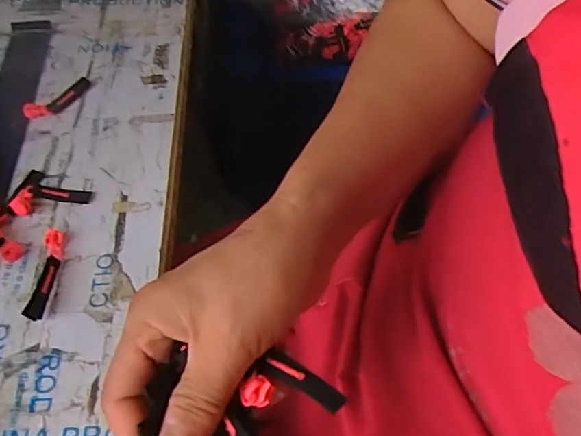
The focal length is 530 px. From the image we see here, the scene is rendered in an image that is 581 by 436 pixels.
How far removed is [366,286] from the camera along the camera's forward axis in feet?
1.193

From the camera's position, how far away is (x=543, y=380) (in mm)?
215

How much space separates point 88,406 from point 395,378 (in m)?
0.187

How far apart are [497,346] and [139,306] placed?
0.539 feet

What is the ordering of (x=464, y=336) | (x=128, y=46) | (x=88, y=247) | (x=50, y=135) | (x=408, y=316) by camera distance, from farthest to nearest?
1. (x=128, y=46)
2. (x=50, y=135)
3. (x=88, y=247)
4. (x=408, y=316)
5. (x=464, y=336)

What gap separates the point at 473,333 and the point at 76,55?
17.34 inches

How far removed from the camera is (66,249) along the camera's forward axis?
39.0cm

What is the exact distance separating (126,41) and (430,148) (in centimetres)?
33.9

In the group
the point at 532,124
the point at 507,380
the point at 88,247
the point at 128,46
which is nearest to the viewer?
the point at 532,124

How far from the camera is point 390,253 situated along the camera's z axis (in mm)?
352

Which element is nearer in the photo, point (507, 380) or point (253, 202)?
point (507, 380)

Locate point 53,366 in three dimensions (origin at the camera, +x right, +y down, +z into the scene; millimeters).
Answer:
(-151, 94, 338)

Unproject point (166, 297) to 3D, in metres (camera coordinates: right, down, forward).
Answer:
(-0.056, 0.036, 0.239)

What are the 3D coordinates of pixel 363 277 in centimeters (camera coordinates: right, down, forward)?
(5.0, 4.1, 36.4)

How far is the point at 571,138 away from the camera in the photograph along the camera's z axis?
7.07 inches

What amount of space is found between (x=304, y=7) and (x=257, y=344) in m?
0.611

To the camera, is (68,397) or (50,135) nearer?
(68,397)

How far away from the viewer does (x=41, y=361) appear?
34.0cm

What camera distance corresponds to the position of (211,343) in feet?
0.742

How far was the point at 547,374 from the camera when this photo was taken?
0.213m

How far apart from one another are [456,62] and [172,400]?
0.257 meters

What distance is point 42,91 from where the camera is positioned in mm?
482

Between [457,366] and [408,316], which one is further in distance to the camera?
[408,316]
